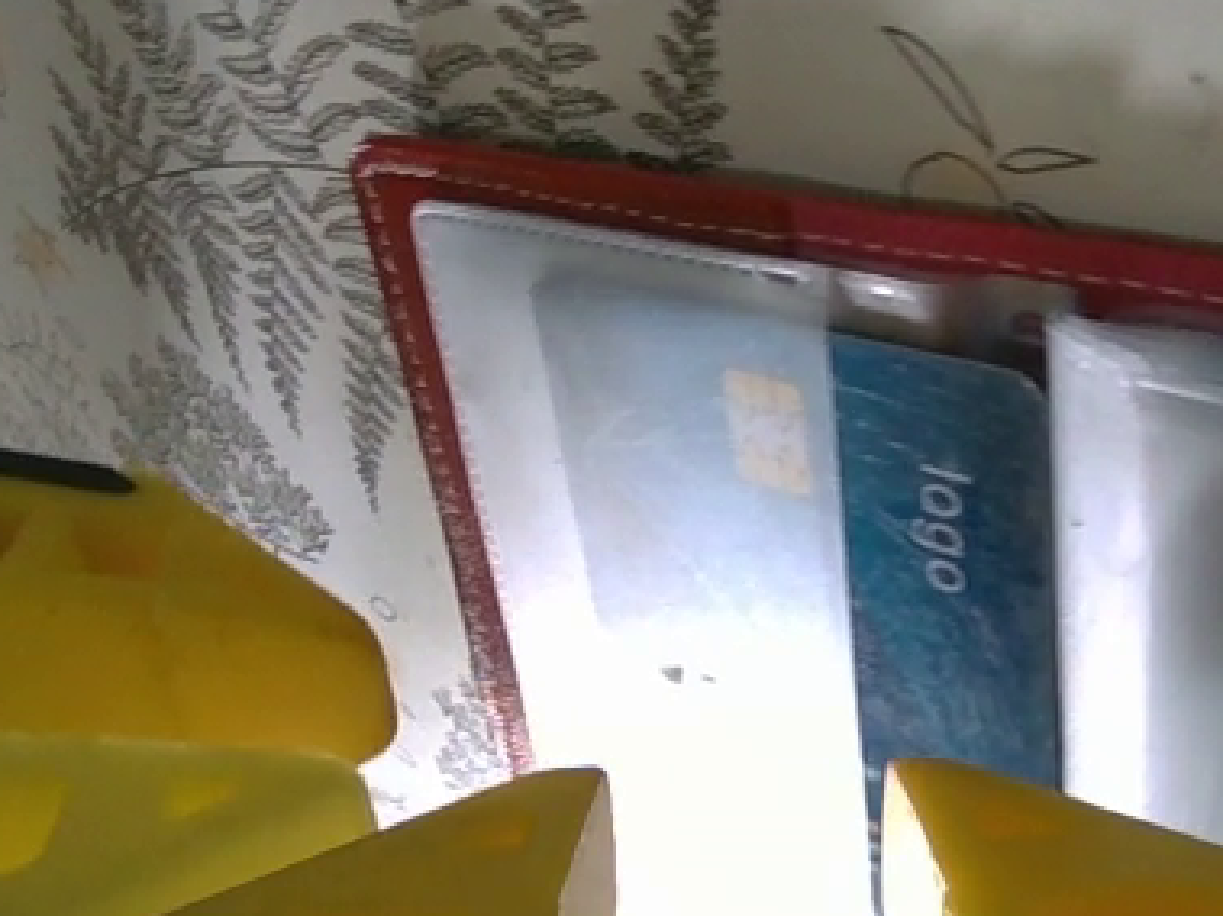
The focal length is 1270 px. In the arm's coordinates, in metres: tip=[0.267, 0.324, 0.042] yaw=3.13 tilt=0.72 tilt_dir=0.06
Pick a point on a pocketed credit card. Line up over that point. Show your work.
Pocketed credit card: at (943, 433)
Spot straight below the gripper: (937, 645)
Error right in the picture ≈ -0.001 m
Error up in the picture ≈ 0.022 m
Picture right, in the arm's axes = (cos(yaw), sin(yaw)) = (cos(3.13), sin(3.13)) = (-1.000, 0.012)
Picture up, in the arm's axes = (-sin(yaw), cos(yaw)) = (-0.012, -1.000)
Move = error right × picture right + error up × picture up = -0.001 × (-1.000, 0.012) + 0.022 × (-0.012, -1.000) = (0.001, -0.022) m
Goal = tip + move = (0.267, 0.324) + (0.001, -0.022) = (0.268, 0.302) m
Distance to move = √(0.001² + (-0.022)²) = 0.022 m
Lined up to begin with (within 0.02 m)? 0.022 ≥ 0.02, so no
